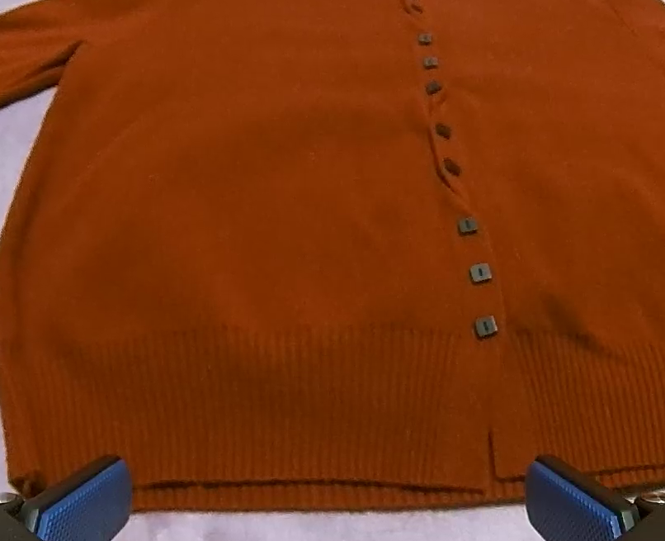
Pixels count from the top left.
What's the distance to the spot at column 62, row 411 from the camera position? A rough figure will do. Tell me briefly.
The camera sees the spot at column 62, row 411 at a depth of 10 inches.
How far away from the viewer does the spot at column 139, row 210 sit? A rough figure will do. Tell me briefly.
The spot at column 139, row 210 sits 12 inches from the camera.
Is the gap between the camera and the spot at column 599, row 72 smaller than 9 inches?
No.
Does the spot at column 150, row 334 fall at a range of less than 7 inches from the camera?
No.
